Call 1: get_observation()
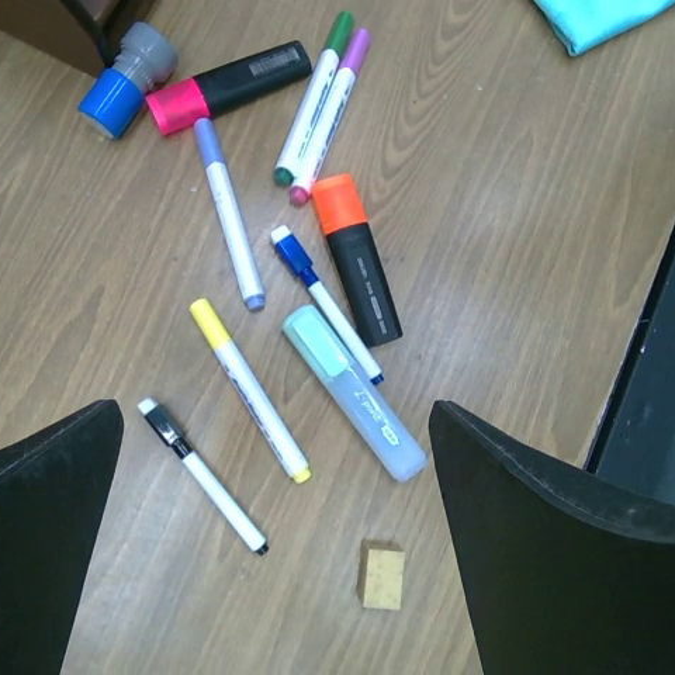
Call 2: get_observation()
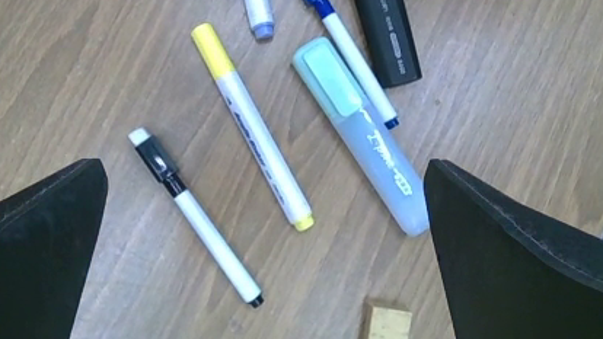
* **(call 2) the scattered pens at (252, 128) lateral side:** left
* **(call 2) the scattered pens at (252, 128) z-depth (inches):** 12.0
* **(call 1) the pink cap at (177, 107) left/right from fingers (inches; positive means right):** -2.6
